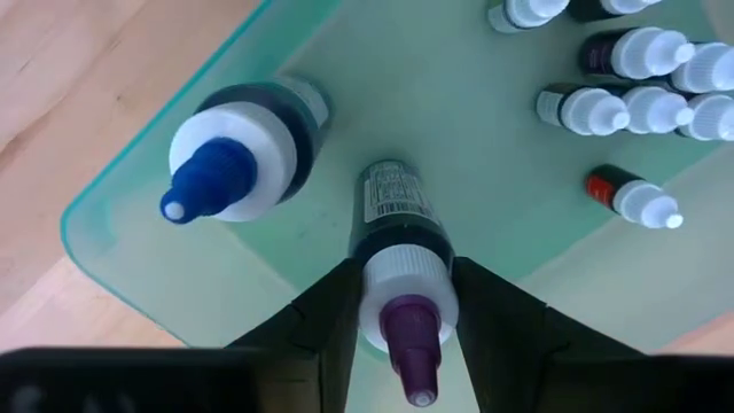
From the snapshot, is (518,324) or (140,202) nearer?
(518,324)

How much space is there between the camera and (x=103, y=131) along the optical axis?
0.588 ft

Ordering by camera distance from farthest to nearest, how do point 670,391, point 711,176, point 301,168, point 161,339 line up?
1. point 161,339
2. point 711,176
3. point 301,168
4. point 670,391

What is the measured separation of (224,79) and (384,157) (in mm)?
84

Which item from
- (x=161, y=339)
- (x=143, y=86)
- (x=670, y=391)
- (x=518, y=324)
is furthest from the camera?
(x=161, y=339)

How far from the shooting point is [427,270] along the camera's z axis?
0.092 meters

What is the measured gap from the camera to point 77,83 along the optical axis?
0.561 ft

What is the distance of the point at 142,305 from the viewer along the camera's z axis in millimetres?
216

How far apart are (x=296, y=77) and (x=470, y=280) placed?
0.420 ft

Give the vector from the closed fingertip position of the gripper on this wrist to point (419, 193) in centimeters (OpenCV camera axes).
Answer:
(0.8, -2.5, 2.8)

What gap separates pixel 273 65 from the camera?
0.170m

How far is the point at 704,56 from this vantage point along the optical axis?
0.132 m

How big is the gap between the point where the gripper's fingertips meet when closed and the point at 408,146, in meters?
0.091

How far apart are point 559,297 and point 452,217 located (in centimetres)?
8.7

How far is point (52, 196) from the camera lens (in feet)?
0.626

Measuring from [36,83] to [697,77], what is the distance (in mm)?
278

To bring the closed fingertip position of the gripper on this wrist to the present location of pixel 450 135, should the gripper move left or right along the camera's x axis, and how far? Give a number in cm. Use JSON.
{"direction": "right", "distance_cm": 2.9}

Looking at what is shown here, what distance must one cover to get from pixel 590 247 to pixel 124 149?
0.253m

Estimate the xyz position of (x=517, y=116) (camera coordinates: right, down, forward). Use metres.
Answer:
(0.072, -0.046, 0.181)

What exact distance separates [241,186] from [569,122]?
13.3cm

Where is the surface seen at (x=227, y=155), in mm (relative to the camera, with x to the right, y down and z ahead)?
(-30, -11, 77)

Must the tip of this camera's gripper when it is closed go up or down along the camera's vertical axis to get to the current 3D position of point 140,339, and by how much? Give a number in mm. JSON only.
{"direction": "down", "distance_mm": 60}

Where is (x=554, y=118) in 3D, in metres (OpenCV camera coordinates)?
(0.081, -0.040, 0.162)

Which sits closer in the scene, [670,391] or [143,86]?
[670,391]

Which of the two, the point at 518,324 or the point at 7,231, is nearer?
the point at 518,324

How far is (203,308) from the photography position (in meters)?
0.218

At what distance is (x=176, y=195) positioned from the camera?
0.214 feet
